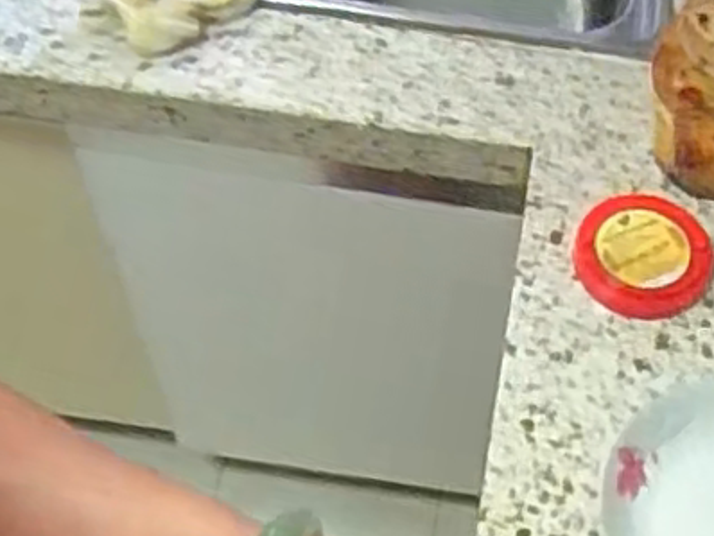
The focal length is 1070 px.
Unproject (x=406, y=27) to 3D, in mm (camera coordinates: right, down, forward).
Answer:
(41, -196, 866)

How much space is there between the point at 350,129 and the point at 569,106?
0.560 feet

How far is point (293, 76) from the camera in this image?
842 mm

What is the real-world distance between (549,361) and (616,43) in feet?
1.00

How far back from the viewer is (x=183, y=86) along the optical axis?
33.03 inches

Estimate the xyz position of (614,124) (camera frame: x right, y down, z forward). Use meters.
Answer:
(0.199, -0.111, 0.807)

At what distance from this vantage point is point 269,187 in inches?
36.05

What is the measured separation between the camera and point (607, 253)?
0.72 m

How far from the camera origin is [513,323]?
71.3 cm

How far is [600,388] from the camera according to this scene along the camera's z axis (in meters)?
0.68

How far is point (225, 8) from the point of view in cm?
86.1

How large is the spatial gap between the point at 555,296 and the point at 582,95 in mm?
190

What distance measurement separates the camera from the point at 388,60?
33.52 inches

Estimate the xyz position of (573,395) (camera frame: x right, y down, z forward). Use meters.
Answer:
(0.139, 0.082, 0.681)

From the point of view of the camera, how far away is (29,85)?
2.826ft

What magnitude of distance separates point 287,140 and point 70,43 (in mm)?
182
